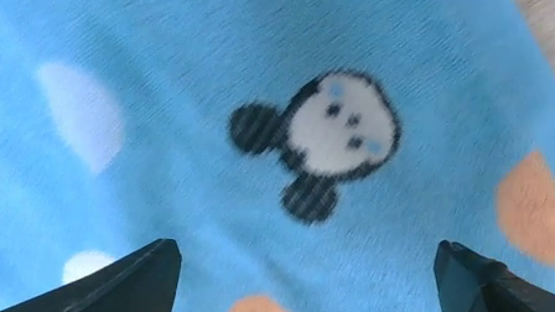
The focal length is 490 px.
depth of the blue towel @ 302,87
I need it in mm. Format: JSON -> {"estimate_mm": 164}
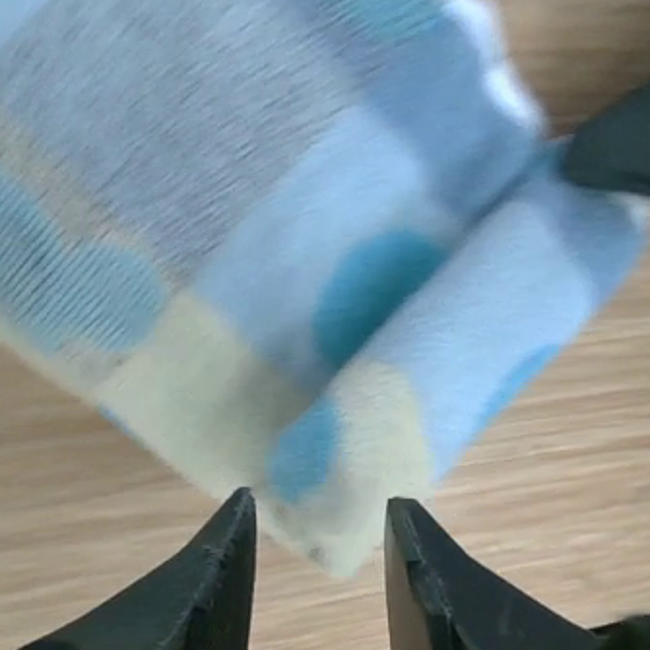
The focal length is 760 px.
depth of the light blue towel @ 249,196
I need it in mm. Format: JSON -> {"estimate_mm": 175}
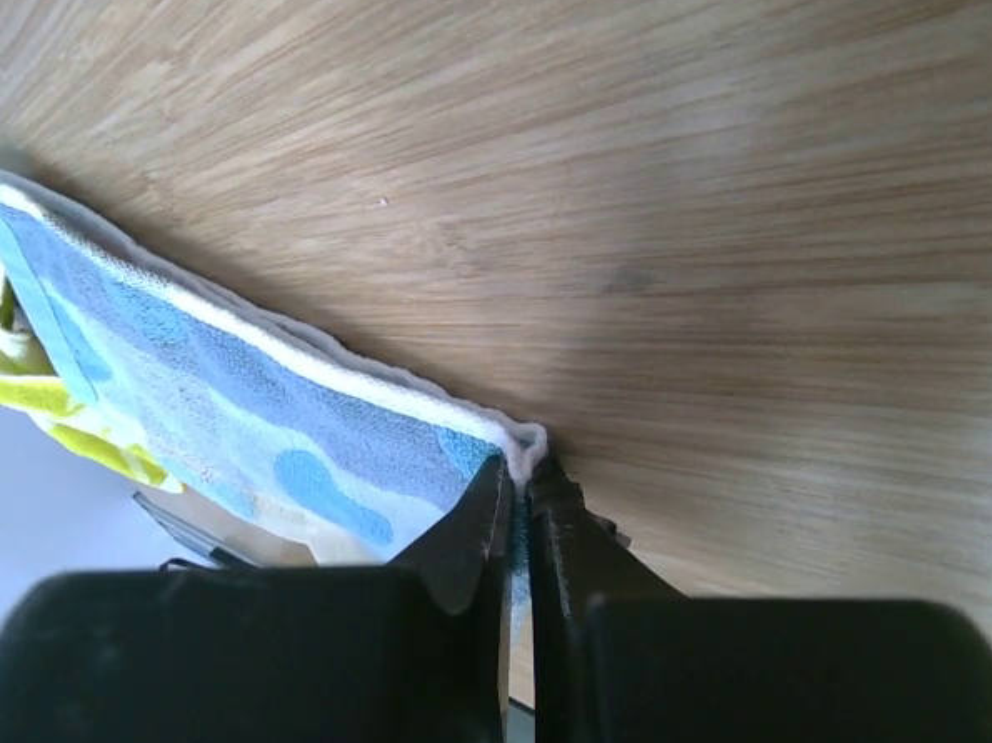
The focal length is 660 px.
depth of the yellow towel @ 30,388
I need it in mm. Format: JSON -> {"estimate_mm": 376}
